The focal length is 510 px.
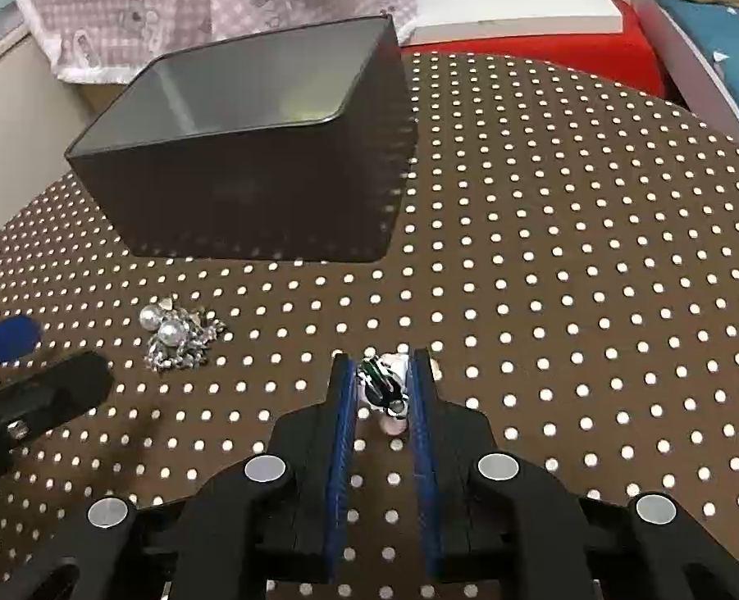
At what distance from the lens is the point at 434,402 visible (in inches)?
3.93

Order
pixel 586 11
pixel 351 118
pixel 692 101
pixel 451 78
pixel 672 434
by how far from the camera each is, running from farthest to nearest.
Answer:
pixel 586 11, pixel 692 101, pixel 451 78, pixel 351 118, pixel 672 434

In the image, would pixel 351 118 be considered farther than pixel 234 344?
No

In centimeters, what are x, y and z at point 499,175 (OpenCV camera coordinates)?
(6.0, -5.7, 22.2)

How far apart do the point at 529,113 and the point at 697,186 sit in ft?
0.324

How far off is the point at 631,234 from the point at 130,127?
0.722 ft

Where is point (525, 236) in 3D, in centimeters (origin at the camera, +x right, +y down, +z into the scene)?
(6.3, -2.5, 19.7)

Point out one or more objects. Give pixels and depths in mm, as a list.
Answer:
- brown dotted table (633, 329): 159 mm
- dark metal box (264, 190): 187 mm

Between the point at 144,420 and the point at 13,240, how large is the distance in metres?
0.223

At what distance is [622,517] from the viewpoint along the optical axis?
0.069 metres

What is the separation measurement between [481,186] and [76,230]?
0.246 metres

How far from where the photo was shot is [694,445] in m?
0.129

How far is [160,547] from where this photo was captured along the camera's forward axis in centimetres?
6.8

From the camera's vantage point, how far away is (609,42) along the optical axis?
956mm

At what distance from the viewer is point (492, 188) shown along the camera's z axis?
0.218 metres

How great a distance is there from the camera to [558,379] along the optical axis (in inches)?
6.15

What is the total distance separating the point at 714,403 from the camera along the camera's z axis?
134 mm

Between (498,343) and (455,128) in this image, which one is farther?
(455,128)
